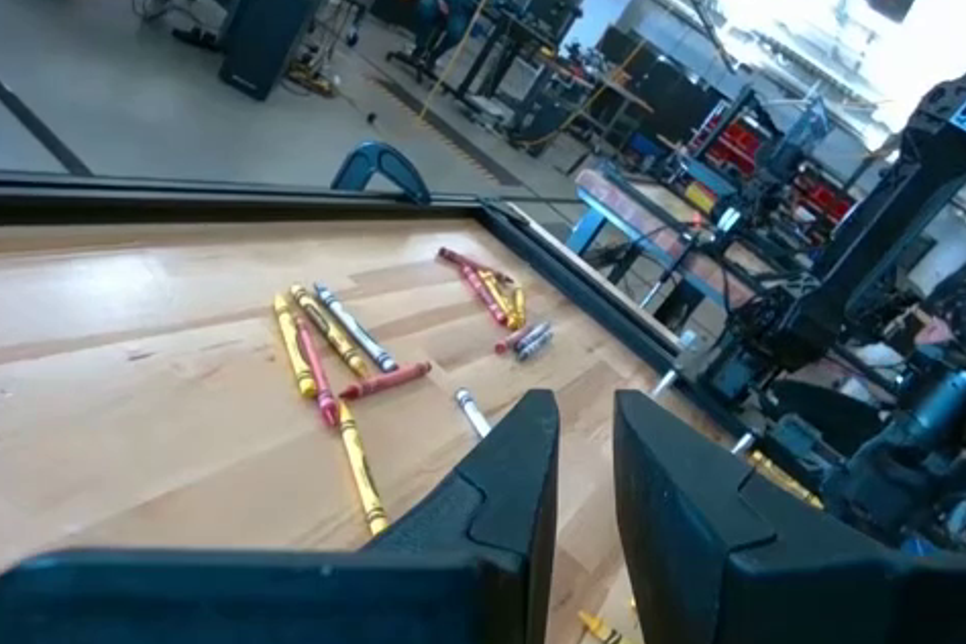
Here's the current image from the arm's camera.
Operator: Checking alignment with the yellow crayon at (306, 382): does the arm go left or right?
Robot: Left.
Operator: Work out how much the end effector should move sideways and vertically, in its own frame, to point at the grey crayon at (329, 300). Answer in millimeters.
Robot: Aligning the claw with the grey crayon at (329, 300) in gripper coordinates takes 151mm to the left and 95mm down.
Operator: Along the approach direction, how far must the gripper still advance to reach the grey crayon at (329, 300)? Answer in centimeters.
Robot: 33.6cm more.
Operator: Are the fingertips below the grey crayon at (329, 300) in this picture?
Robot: Yes.
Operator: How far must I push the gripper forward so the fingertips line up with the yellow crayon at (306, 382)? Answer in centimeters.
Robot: Close to 24.3cm.
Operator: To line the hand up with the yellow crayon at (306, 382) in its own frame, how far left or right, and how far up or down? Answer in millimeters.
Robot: The gripper should go 139mm to the left and 113mm down.
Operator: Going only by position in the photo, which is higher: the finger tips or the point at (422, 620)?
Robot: In the photo, the finger tips appear higher than the point at (422, 620).
